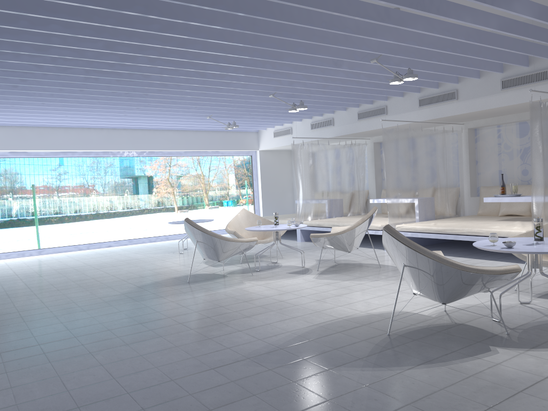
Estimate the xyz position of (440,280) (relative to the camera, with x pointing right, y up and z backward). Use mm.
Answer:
(1076, -483, -3072)

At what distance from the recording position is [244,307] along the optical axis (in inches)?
167

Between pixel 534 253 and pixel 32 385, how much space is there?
3.22 meters

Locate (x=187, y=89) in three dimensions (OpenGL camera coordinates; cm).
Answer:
(-119, 160, -655)

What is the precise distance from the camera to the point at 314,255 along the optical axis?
720 cm

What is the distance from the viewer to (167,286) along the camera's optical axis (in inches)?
212

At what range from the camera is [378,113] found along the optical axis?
8454 millimetres

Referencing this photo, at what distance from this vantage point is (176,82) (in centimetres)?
608

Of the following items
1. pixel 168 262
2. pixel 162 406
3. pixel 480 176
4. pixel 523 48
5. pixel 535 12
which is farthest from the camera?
pixel 480 176

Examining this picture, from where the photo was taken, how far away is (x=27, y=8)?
3.56 meters

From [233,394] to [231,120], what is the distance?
7.81 m

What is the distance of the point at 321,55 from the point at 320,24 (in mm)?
918

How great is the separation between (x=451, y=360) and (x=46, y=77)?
5.21m

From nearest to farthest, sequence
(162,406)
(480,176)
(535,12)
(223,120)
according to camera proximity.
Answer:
1. (162,406)
2. (535,12)
3. (480,176)
4. (223,120)

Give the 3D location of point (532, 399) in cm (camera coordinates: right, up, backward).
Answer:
(121, -90, -221)

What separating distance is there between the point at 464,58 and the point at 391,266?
281 cm

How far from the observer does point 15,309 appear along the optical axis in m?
4.67

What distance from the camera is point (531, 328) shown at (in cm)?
322

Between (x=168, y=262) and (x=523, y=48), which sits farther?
(x=168, y=262)

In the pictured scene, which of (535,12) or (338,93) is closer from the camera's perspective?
(535,12)

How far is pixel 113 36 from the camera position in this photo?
426cm

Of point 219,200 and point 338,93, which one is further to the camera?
point 219,200

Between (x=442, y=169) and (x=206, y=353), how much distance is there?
604 centimetres
